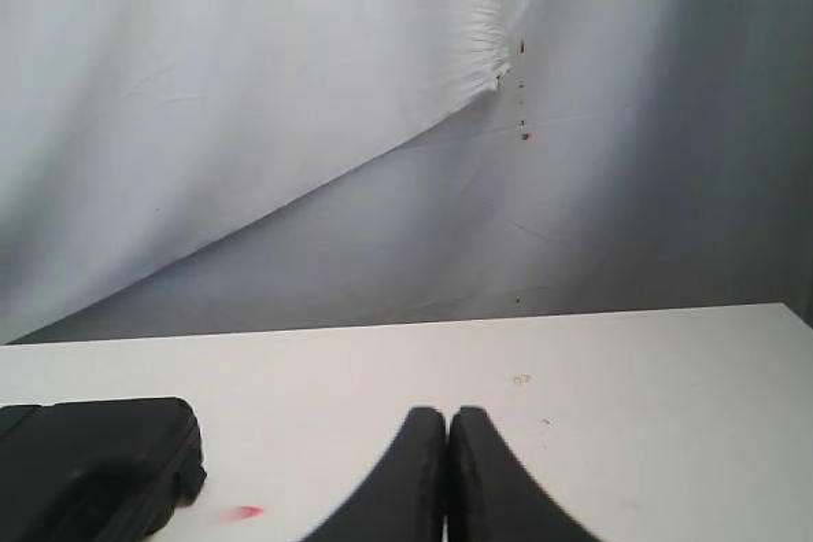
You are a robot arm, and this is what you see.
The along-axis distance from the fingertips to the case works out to 25.3 cm.
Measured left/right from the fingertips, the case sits 21.6 cm to the left.
